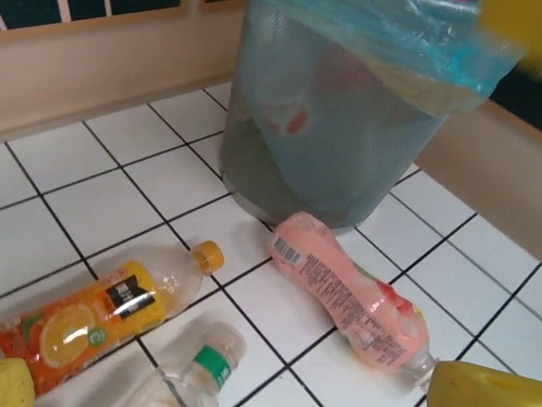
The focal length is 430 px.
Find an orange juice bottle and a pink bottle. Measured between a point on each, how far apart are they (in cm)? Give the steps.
Orange juice bottle: pixel (101, 321), depth ~ 33.4 cm
Pink bottle: pixel (352, 305), depth ~ 39.2 cm
Offset across the image ~ 21.2 cm
Depth offset = 39.2 - 33.4 = 5.8 cm
Total distance = sqrt(offset across the image**2 + depth offset**2) = sqrt(21.2**2 + 5.8**2) = 22.0 cm
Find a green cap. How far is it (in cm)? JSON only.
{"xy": [212, 365], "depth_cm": 33.7}
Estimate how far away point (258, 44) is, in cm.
38.8
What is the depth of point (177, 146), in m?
0.57
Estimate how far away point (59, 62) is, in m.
0.53
